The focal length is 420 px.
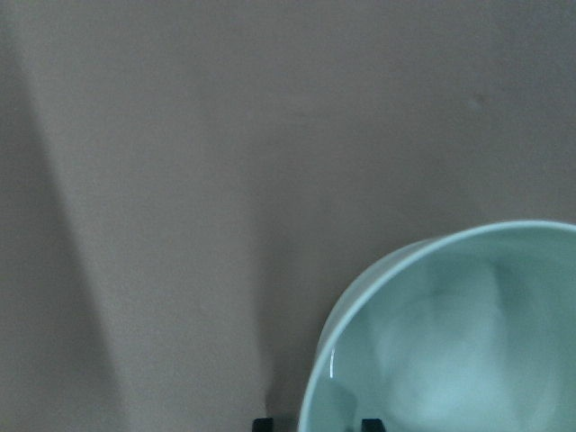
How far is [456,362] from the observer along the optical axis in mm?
158

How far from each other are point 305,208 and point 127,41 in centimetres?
8.4

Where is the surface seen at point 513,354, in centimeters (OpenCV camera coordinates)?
(8.6, 5.2, 16.0)

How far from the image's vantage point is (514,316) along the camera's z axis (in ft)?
0.52

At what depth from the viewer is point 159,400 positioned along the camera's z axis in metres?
0.16

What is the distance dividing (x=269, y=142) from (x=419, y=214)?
0.06 metres

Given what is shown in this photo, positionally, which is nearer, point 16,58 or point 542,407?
point 16,58

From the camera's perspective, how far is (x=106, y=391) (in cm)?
15.4

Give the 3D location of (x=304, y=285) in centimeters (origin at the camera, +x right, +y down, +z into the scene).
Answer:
(0.6, 2.5, 15.6)

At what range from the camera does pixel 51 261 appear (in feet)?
0.48

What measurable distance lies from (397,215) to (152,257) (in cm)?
9.1

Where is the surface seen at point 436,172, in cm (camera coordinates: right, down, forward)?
(5.5, -1.7, 15.6)

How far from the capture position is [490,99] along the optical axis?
0.508ft

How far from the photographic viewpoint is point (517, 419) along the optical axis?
16.1 centimetres

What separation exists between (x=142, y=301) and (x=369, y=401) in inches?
3.61

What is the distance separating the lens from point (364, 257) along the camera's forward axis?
0.16 metres

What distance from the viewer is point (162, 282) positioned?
5.97 inches

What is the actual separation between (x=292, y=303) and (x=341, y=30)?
0.329 ft
